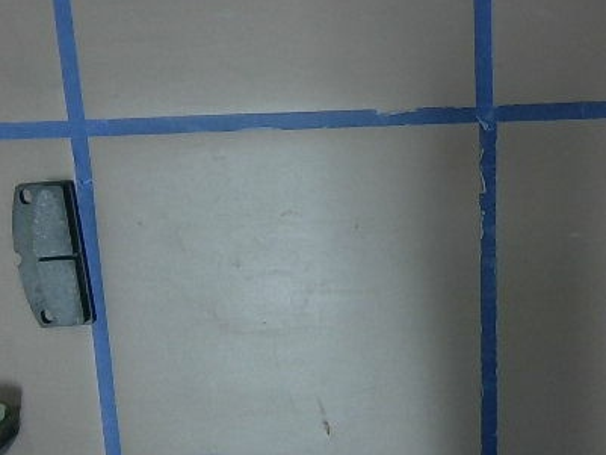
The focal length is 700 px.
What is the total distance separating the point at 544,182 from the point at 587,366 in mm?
120

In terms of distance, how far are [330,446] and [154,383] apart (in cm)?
11.9

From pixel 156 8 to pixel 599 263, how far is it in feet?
0.985

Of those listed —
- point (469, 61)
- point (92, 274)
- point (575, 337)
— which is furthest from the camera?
point (92, 274)

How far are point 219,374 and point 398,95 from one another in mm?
206

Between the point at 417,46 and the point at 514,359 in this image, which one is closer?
the point at 417,46

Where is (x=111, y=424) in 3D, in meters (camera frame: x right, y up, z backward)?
(-0.122, -0.126, -0.468)

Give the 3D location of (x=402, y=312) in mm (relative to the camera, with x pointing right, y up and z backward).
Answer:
(61, -52, -429)

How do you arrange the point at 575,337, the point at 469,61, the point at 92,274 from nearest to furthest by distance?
the point at 469,61 < the point at 575,337 < the point at 92,274

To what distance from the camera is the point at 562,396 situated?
1.404 feet

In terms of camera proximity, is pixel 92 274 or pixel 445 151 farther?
pixel 92 274

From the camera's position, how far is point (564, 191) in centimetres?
40.2

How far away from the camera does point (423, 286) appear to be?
0.424 m

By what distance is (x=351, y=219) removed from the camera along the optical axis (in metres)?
0.421

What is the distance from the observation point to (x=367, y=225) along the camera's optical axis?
16.56 inches

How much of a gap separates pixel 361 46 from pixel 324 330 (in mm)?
173

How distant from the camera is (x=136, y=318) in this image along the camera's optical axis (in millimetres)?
450

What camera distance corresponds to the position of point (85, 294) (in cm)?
44.3

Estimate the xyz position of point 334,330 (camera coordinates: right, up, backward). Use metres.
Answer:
(0.020, -0.064, -0.437)

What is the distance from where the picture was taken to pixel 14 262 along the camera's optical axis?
0.452m

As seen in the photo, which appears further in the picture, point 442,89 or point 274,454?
point 274,454

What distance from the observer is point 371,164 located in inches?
16.25

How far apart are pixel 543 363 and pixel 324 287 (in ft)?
0.474
